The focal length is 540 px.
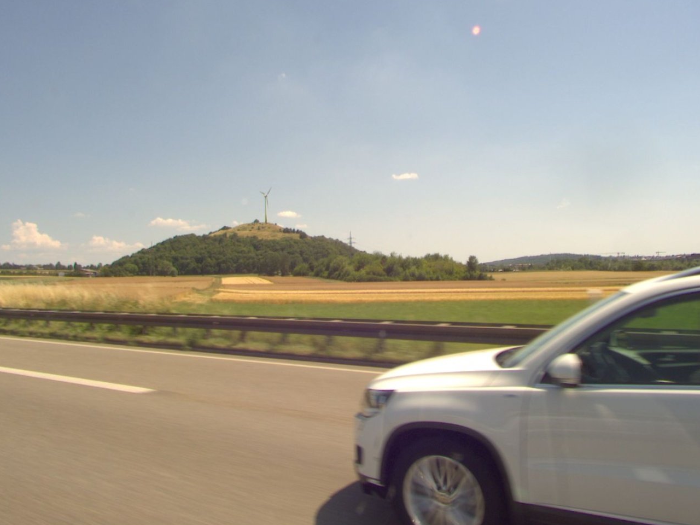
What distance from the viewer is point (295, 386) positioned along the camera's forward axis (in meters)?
8.35

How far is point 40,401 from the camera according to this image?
732 cm

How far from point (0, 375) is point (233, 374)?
13.1 feet

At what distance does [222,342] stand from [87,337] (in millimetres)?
5367

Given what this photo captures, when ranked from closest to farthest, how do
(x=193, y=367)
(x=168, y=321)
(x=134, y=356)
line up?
(x=193, y=367) < (x=134, y=356) < (x=168, y=321)

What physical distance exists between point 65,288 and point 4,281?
738 centimetres

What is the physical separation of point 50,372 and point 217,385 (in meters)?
3.63

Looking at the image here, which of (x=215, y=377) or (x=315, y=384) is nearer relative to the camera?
(x=315, y=384)

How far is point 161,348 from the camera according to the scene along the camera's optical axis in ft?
46.0

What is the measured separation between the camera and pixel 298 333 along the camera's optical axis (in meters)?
12.1

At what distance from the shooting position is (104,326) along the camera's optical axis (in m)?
16.8

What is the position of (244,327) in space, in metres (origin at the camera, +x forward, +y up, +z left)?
(13.03, -1.53, 2.56)

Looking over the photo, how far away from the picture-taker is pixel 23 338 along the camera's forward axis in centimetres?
1675

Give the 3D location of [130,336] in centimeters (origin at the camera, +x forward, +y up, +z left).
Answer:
(1552, -206, 628)

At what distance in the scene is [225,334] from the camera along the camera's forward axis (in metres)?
14.4

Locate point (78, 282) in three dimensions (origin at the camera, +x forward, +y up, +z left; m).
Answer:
(27.20, -0.97, 13.57)

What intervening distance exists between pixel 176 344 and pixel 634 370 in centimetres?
1282

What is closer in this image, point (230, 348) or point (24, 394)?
point (24, 394)

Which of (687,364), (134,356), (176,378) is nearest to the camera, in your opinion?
(687,364)

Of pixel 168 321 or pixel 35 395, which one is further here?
pixel 168 321

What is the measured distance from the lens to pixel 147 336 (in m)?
15.4

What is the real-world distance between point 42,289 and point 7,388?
74.9 ft

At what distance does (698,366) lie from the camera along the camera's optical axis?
2419mm
